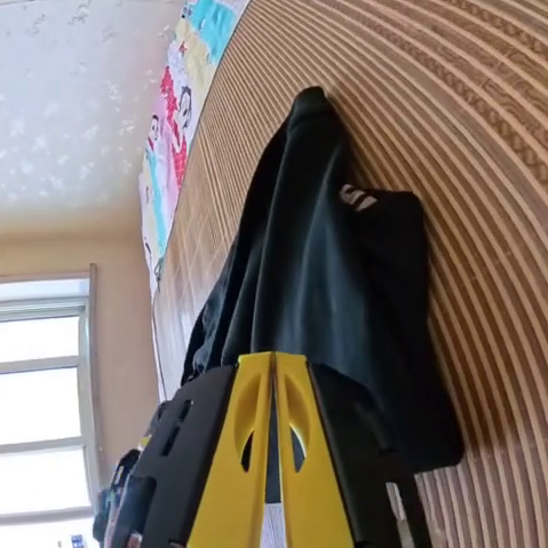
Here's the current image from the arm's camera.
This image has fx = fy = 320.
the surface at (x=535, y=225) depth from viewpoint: 12.1 cm
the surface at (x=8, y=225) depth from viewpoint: 151.1 cm
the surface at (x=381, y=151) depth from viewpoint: 21.2 cm
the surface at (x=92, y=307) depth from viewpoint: 154.5 cm
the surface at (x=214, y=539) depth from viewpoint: 4.8 cm
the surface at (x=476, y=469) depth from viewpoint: 12.6 cm
